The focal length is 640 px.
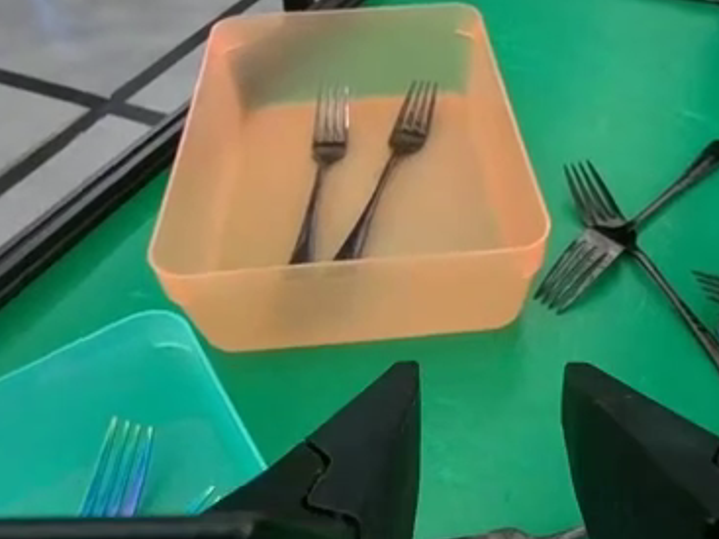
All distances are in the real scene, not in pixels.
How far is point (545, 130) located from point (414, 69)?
10.7 cm

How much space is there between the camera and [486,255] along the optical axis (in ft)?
0.926

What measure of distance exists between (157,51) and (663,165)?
7.271 ft

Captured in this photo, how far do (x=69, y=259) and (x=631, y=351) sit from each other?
32.9 centimetres

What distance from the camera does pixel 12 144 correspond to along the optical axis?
78.85 inches

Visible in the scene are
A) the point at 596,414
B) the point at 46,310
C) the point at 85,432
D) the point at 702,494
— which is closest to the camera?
the point at 702,494

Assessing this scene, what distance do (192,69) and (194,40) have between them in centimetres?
20.9

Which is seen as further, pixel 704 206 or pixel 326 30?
pixel 326 30

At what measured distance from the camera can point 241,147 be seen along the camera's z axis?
0.453m

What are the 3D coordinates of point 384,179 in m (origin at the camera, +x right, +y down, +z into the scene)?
(0.018, -0.059, 0.419)

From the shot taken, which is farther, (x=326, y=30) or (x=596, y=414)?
(x=326, y=30)

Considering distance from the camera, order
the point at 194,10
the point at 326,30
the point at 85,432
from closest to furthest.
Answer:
the point at 85,432
the point at 326,30
the point at 194,10

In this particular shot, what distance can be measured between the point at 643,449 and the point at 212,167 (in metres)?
0.363

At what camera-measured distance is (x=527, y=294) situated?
345 millimetres

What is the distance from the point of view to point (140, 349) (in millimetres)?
277

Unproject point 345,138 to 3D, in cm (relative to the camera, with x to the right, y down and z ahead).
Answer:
(-0.8, -9.1, 44.8)

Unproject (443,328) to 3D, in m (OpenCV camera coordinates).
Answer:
(0.044, 0.030, 0.324)

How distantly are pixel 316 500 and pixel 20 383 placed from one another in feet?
0.768

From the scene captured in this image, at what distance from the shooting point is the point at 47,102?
2.146 metres

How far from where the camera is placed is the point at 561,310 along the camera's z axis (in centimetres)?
33.4

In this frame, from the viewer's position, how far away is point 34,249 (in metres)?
0.393

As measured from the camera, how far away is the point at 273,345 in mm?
332
